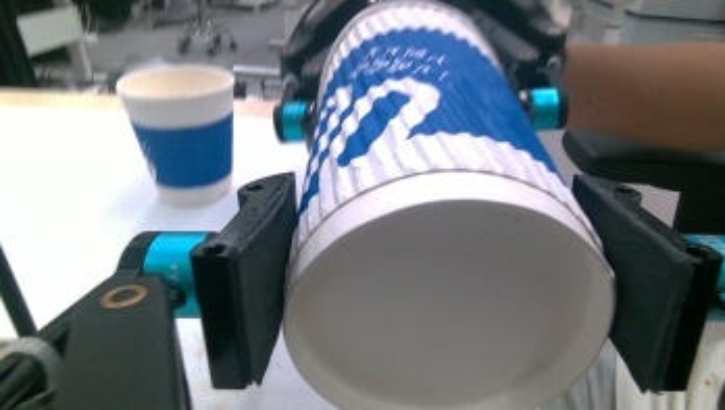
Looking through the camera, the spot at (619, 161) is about thirty-five centimetres away.
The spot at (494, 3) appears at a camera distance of twenty centimetres.
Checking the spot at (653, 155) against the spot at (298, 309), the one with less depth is the spot at (298, 309).
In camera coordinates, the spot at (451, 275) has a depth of seven centimetres.
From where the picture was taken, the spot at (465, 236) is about seven centimetres away.
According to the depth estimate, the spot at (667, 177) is thirty-six centimetres from the camera.
